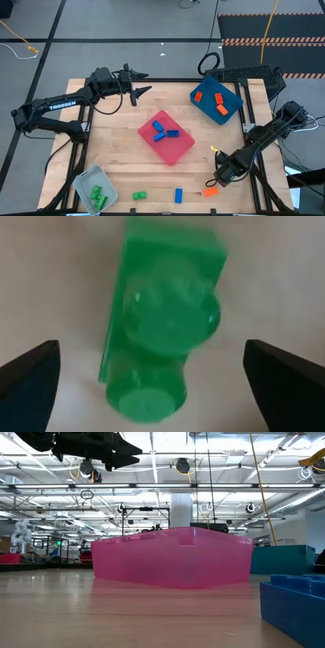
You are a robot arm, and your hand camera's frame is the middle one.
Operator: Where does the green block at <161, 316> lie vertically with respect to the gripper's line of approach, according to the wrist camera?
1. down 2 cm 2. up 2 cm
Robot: 2.
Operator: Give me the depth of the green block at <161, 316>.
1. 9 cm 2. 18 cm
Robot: 1.
